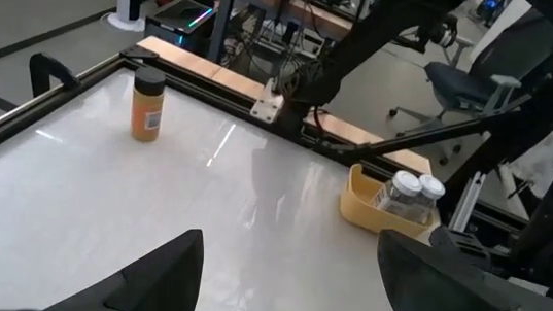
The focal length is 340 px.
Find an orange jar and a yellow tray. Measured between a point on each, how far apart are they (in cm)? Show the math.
Orange jar: at (150, 77), depth: about 50.0 cm
Yellow tray: at (363, 215), depth: about 56.4 cm
Difference in the image plane: about 39.9 cm
Depth difference = 56.4 - 50.0 = 6.4 cm
Straight-line distance = sqrt(difference in the image plane^2 + depth difference^2) = sqrt(39.9^2 + 6.4^2) = 40.4 cm
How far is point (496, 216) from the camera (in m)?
0.740
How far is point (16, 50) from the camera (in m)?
2.068
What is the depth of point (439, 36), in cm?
143.7
